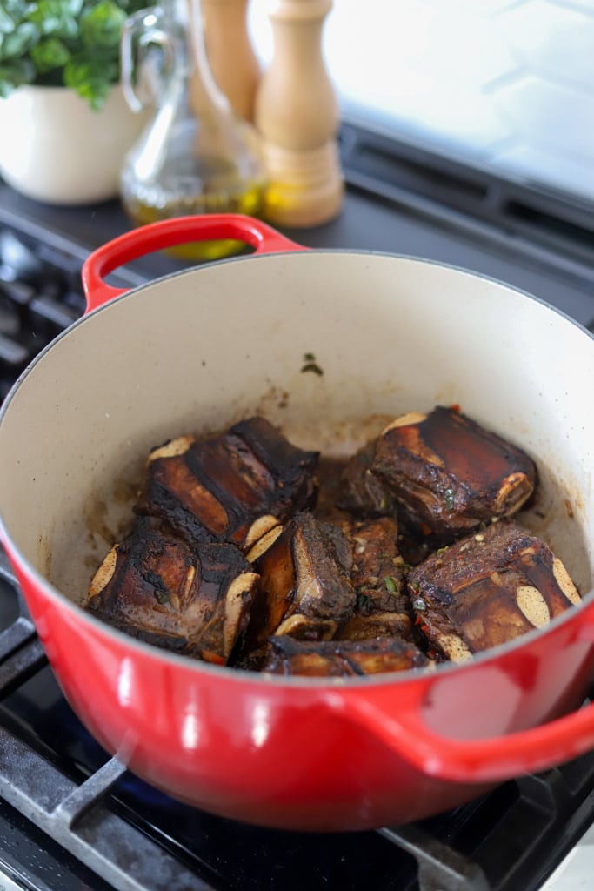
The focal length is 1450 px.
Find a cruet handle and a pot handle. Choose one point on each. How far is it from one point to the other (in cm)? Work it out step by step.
Cruet handle: at (145, 57), depth ≈ 92.5 cm
Pot handle: at (174, 238), depth ≈ 80.7 cm
Offset across the image ≈ 13.6 cm
Depth offset = 92.5 - 80.7 = 11.8 cm
Straight-line distance = sqrt(offset across the image^2 + depth offset^2) = sqrt(13.6^2 + 11.8^2) = 18.0 cm
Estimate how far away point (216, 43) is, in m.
0.965
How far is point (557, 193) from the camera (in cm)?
98.4
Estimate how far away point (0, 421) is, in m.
0.689
